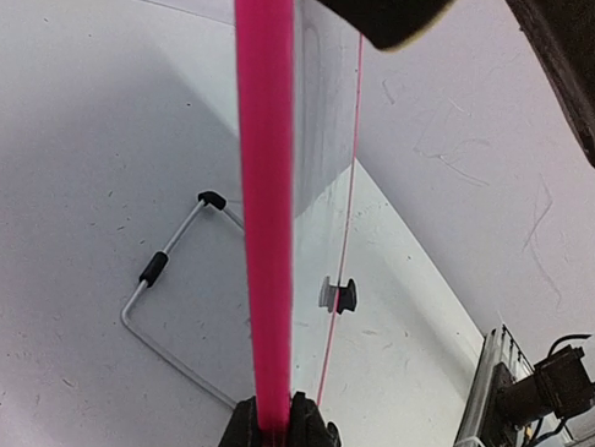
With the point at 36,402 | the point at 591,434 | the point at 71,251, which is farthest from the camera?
the point at 591,434

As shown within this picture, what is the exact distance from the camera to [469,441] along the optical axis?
0.40 meters

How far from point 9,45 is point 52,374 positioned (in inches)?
11.33

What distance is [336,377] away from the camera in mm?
339

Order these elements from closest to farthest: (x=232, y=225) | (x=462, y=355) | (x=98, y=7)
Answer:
(x=232, y=225) → (x=98, y=7) → (x=462, y=355)

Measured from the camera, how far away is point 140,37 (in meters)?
0.45

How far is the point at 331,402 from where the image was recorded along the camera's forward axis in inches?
12.48

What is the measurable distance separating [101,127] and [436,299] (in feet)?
1.62

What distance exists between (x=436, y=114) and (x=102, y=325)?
60.2cm

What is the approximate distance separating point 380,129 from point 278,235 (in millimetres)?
681

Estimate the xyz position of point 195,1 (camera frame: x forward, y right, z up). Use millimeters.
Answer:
(626, -172, 377)

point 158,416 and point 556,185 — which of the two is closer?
point 158,416

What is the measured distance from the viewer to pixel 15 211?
0.22 m

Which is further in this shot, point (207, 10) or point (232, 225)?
point (207, 10)

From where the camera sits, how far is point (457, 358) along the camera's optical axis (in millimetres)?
521

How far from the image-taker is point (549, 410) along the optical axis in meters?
0.43

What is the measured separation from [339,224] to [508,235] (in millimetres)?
319

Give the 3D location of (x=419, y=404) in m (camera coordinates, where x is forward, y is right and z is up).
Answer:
(0.397, 0.128, -0.190)

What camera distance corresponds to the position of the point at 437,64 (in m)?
0.64

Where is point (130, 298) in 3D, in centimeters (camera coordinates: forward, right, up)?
(25.0, -10.7, -4.9)

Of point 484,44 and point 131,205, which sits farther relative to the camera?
point 484,44

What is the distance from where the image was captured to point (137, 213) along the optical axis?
0.972ft

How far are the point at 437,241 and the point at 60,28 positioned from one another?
634 mm
